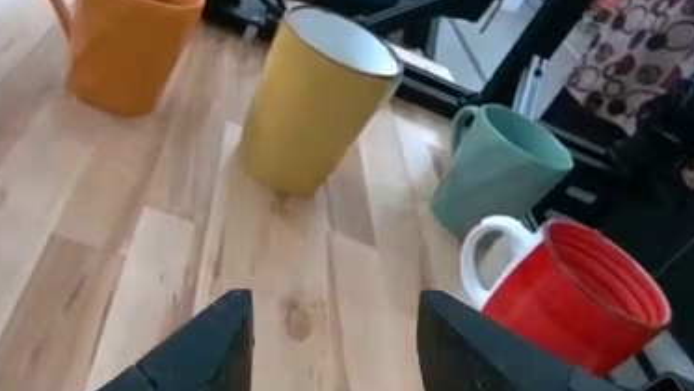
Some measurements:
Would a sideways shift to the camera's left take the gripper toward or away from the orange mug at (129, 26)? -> Toward.
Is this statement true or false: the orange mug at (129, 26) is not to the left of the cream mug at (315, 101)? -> False.
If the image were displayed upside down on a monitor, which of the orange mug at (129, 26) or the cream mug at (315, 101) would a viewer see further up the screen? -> The cream mug.
